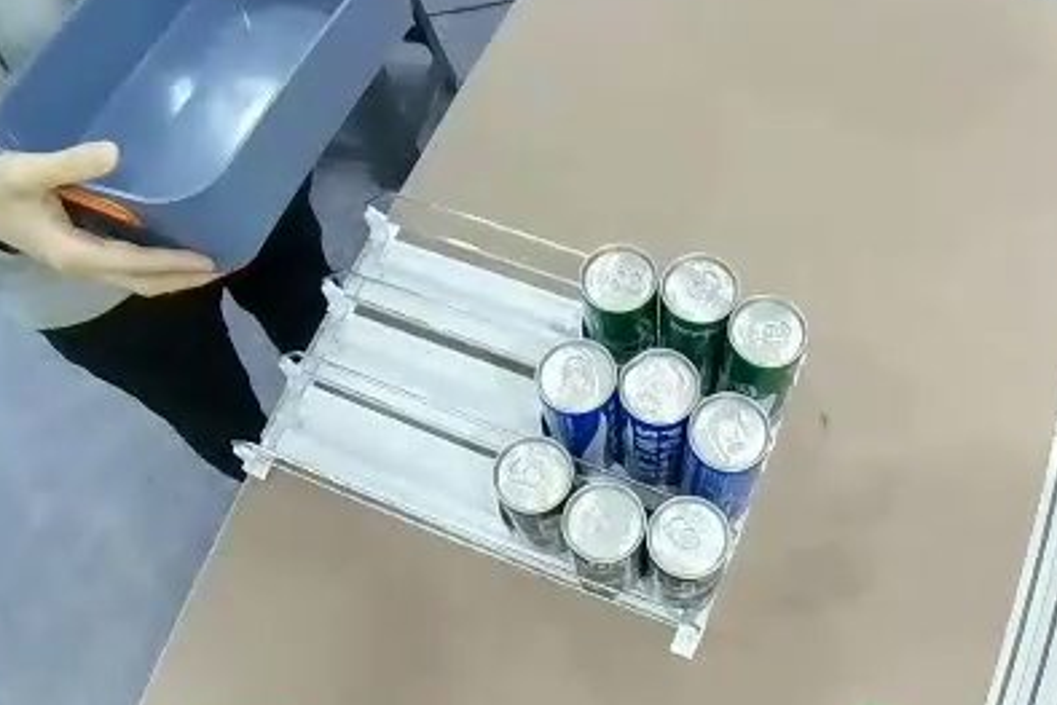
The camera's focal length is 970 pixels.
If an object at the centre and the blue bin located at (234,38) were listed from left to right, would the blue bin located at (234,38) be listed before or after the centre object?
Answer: before
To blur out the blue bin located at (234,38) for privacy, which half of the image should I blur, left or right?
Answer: left
